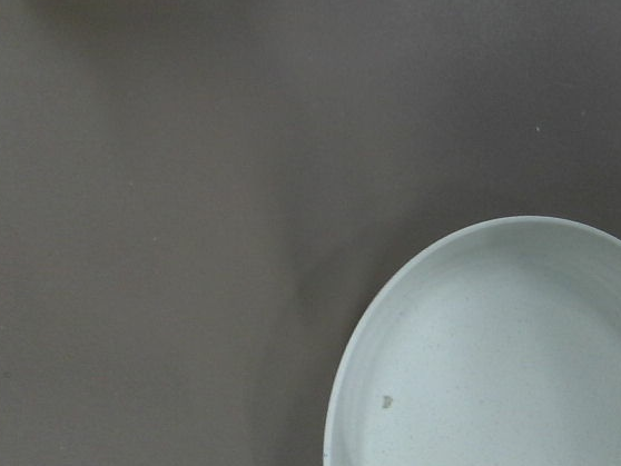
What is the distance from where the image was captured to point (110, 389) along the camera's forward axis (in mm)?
226

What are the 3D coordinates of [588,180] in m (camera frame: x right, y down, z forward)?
(0.149, -0.028, 0.274)

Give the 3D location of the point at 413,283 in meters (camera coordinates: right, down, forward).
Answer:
(0.047, 0.023, 0.234)

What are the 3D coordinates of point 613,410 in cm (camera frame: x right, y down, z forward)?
(15.3, 9.0, 25.7)

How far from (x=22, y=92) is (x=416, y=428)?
0.235 metres

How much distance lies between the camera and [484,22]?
275 millimetres

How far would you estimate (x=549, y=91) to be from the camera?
0.276 metres

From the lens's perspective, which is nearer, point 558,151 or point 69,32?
point 69,32

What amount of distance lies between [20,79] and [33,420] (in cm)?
14.9

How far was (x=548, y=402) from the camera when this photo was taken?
0.826 feet

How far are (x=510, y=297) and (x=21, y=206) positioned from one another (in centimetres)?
23.0

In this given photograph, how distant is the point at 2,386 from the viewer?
21.9 cm

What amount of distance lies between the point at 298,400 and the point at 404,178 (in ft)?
0.388

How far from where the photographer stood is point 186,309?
23.4cm

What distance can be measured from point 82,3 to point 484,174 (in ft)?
0.693

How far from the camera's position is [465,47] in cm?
27.1

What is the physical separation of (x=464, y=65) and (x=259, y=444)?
0.701ft

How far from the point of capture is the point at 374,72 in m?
0.261

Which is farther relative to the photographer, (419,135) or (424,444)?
(419,135)

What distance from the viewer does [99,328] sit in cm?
22.8

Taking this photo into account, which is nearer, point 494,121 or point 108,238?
point 108,238
